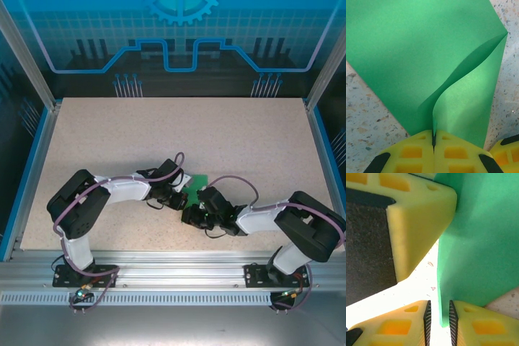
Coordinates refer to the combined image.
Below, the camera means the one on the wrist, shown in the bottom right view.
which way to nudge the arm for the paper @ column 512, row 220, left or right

Right.

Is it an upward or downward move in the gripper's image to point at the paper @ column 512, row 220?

Up.

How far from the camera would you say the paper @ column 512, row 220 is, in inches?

2.6 inches.

